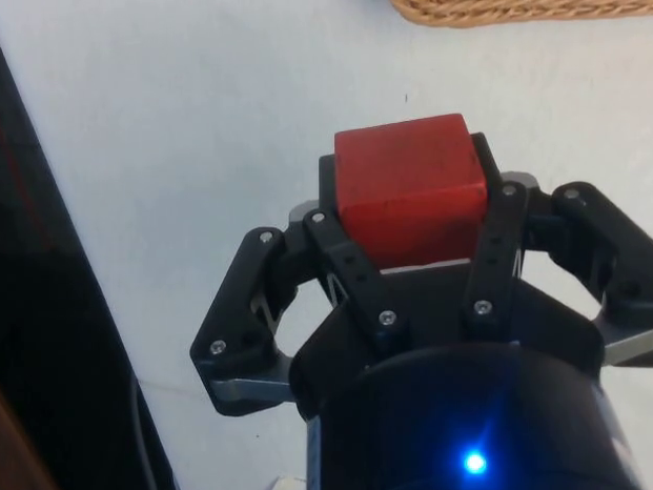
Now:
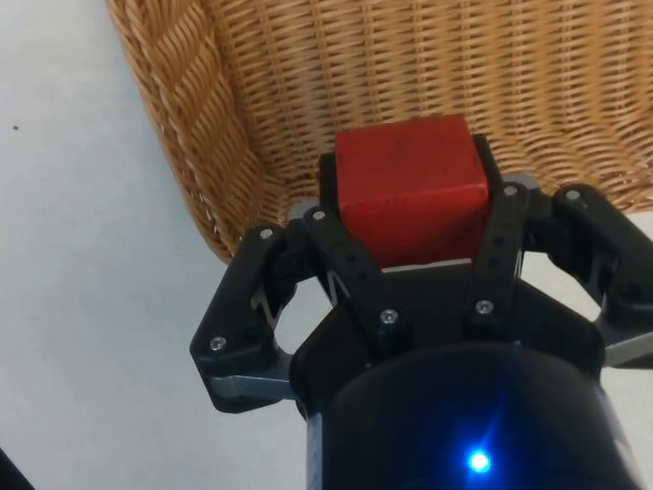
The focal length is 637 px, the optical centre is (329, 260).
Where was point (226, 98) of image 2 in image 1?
out of view
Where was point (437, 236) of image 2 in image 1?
moved
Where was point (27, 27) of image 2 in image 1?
out of view
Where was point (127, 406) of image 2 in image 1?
[216, 199]
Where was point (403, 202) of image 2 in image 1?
moved
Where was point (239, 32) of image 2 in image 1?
out of view
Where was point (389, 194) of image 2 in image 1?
moved
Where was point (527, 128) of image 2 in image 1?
out of view
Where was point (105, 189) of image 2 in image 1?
out of view
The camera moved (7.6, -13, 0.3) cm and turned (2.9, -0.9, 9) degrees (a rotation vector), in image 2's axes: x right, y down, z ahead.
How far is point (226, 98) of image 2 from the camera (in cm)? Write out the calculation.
Same point in image 1: out of view, so can't triangulate
Estimated depth ≈ 34.5 cm
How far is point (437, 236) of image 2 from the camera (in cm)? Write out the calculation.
Same point in image 1: it moved, so can't triangulate
Estimated depth ≈ 18.9 cm
